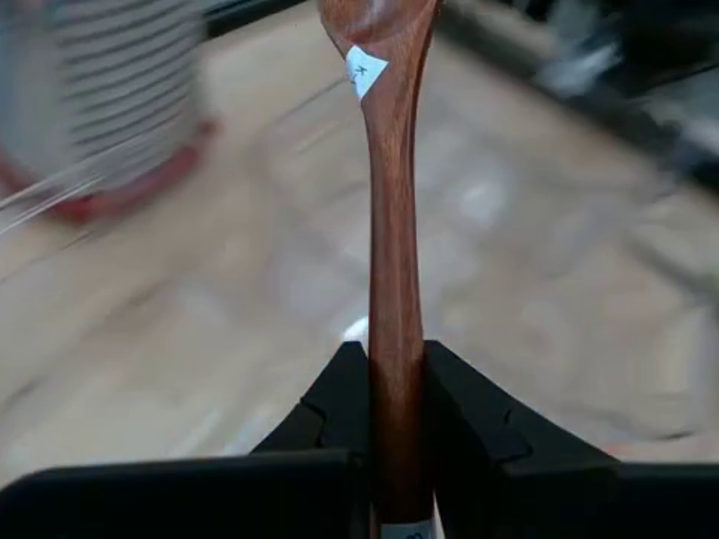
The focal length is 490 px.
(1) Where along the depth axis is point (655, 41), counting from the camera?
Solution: 0.516 meters
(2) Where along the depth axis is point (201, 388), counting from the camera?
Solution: 0.278 meters
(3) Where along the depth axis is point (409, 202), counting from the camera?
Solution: 0.110 meters
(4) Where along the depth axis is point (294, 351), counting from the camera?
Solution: 0.308 meters
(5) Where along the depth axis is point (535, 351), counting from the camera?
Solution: 0.358 meters
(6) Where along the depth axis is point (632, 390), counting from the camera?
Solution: 0.360 meters
